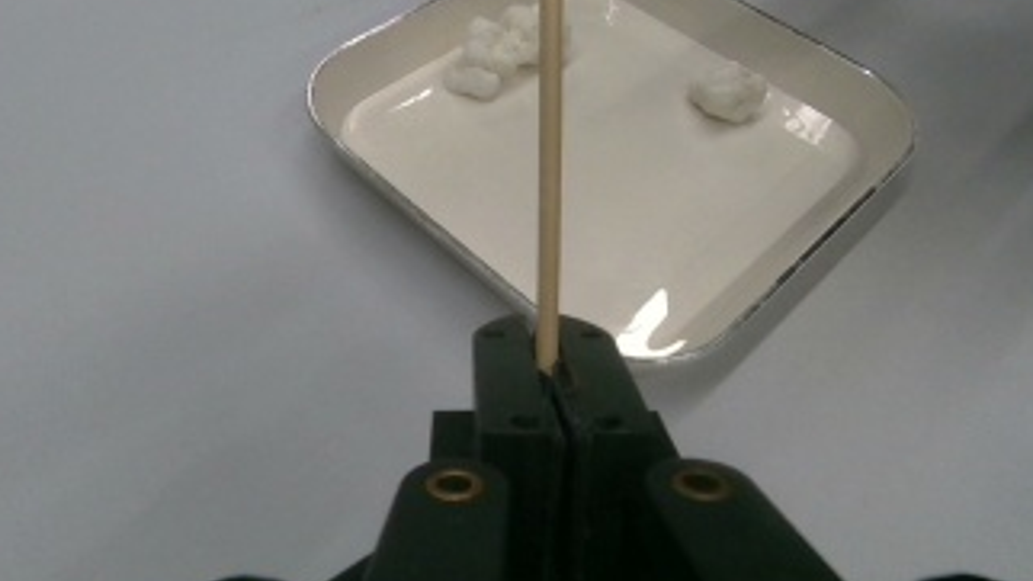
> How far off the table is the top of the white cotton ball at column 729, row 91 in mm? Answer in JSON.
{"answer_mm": 17}
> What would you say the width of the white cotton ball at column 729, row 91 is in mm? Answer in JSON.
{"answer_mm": 22}
